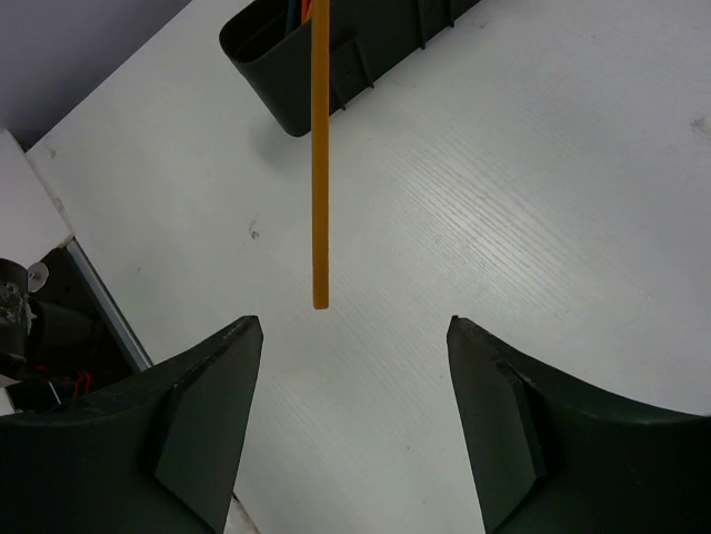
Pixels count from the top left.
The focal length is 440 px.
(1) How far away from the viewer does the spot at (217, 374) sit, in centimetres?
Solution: 10.4 cm.
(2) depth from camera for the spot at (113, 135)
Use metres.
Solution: 0.458 m.
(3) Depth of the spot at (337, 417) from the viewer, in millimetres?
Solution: 320 mm.
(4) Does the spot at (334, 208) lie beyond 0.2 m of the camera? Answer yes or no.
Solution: Yes.
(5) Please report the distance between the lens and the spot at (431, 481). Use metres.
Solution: 0.292 m.
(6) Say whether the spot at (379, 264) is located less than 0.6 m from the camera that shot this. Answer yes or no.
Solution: Yes.
